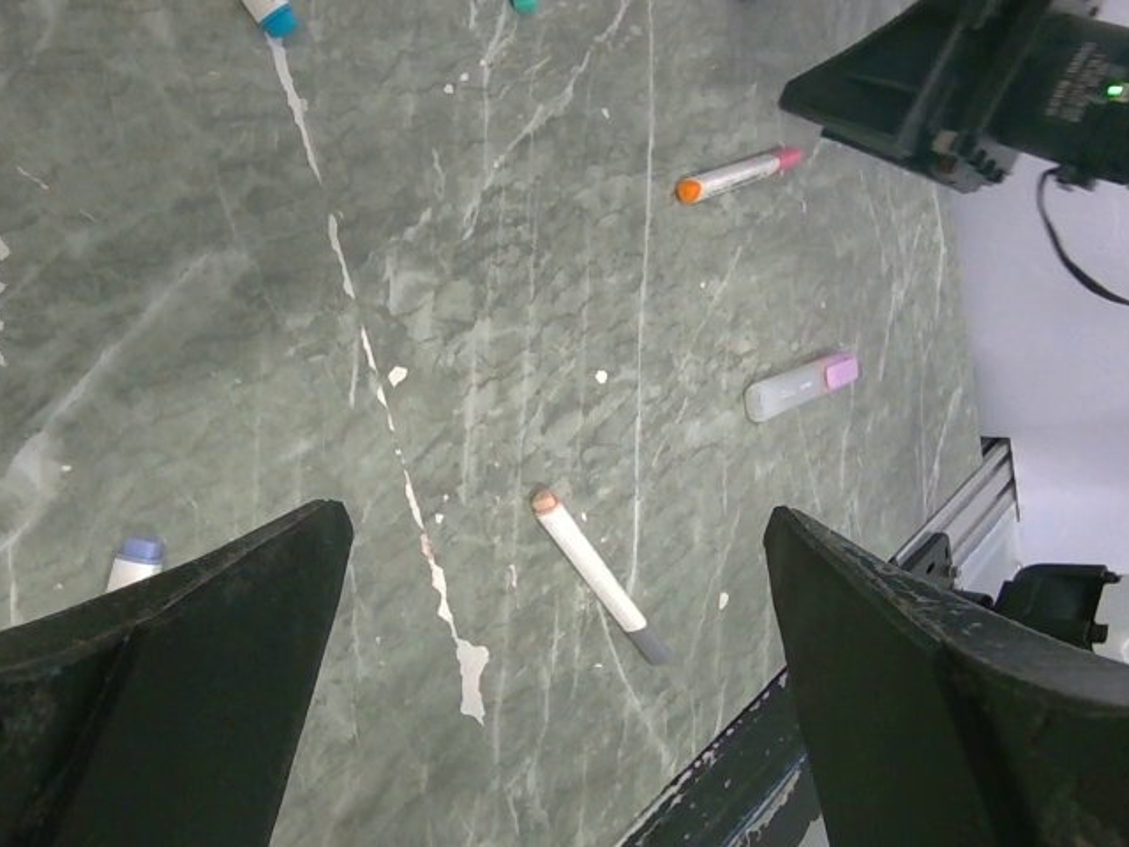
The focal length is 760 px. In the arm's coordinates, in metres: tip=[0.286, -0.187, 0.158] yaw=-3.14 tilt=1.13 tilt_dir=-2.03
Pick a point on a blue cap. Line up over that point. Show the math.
Blue cap: at (143, 547)
Spot straight below the gripper: (257, 494)
Gap right in the picture ≈ -0.037 m
Gap up in the picture ≈ -0.015 m
Picture right, in the arm's axes = (cos(yaw), sin(yaw)) = (cos(-3.14), sin(-3.14)) = (-1.000, -0.002)
Picture up, in the arm's axes = (-sin(yaw), cos(yaw)) = (0.002, -1.000)
Move = gap right × picture right + gap up × picture up = -0.037 × (-1.000, -0.002) + (-0.015) × (0.002, -1.000) = (0.037, 0.015) m
Goal = tip + move = (0.286, -0.187) + (0.037, 0.015) = (0.323, -0.172) m
Length of the move = √(0.037² + 0.015²) = 0.040 m
Lined up already (within 0.02 m)? 0.040 ≥ 0.02, so no
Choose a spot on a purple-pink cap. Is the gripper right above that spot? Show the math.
Purple-pink cap: at (838, 366)
Spot straight below the gripper: (257, 494)
Gap right in the picture ≈ 0.363 m
Gap up in the picture ≈ 0.081 m
Picture right, in the arm's axes = (cos(yaw), sin(yaw)) = (cos(-3.14), sin(-3.14)) = (-1.000, -0.002)
Picture up, in the arm's axes = (-sin(yaw), cos(yaw)) = (0.002, -1.000)
Move = gap right × picture right + gap up × picture up = 0.363 × (-1.000, -0.002) + 0.081 × (0.002, -1.000) = (-0.363, -0.082) m
Goal = tip + move = (0.286, -0.187) + (-0.363, -0.082) = (-0.077, -0.269) m
Length of the move = √((-0.363)² + (-0.082)²) = 0.372 m
Lined up (within 0.02 m)? 0.372 ≥ 0.02, so no
